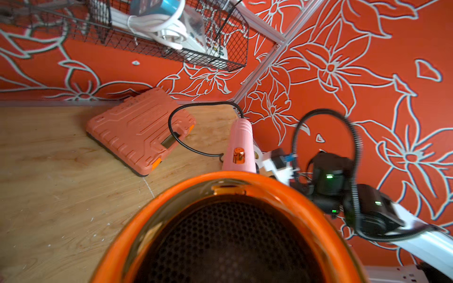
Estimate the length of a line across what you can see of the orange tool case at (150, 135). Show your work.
Physical span ≈ 18.6 cm
Opposite edges: (118, 105), (169, 152)
Span in the image = √((169 - 118)² + (152 - 105)²) = 69 px
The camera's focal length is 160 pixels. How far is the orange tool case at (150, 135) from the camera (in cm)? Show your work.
Depth = focal length · physical span / span in the image = 160 · 18.6 / 69 = 43.1 cm
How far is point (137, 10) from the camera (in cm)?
29.7
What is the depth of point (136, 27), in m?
0.266
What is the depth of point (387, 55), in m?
0.546
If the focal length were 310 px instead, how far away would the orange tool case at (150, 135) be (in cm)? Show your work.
Depth = focal length · physical span / span in the image = 310 · 18.6 / 69 = 83.6 cm
